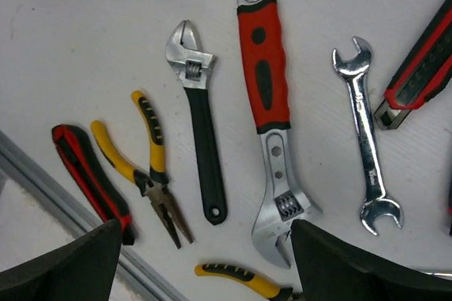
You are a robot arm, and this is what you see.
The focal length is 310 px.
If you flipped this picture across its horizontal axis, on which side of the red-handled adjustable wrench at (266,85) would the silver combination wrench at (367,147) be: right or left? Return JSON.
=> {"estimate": "right"}
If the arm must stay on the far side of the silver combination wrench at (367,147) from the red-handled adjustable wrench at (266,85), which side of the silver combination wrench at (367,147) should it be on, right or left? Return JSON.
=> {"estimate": "right"}
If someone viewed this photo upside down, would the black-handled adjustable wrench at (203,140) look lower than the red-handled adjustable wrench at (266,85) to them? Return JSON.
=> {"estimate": "no"}
